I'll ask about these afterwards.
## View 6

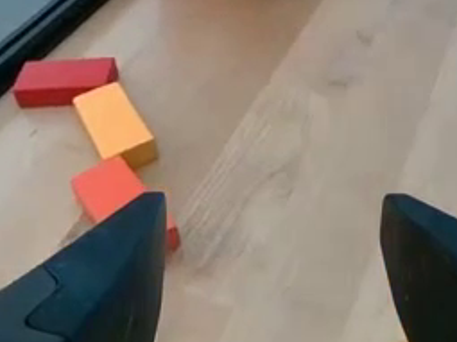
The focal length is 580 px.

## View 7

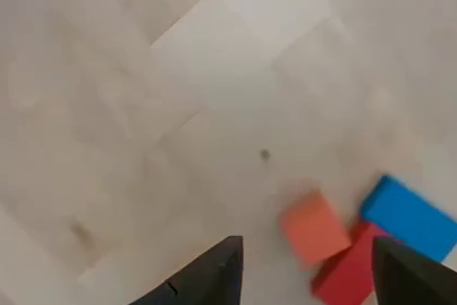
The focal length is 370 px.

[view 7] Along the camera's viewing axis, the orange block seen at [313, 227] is 207 millimeters out.
